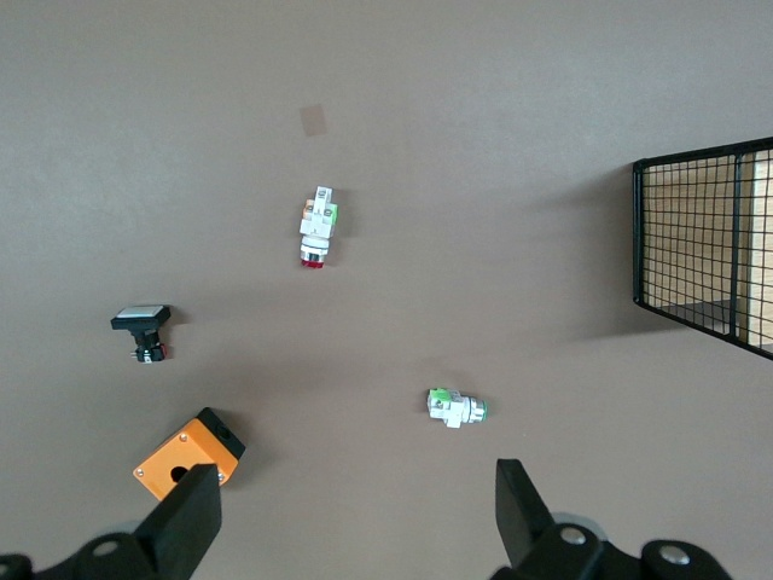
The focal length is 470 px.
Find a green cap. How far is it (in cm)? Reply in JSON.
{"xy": [454, 407], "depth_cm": 51.5}
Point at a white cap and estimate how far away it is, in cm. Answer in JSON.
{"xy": [141, 330], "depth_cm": 49.8}
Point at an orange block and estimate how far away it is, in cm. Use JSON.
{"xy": [189, 454], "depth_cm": 49.2}
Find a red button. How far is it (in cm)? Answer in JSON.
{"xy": [320, 226], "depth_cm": 47.1}
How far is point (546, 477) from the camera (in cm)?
57.1
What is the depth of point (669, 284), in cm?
47.3
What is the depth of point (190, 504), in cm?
12.8
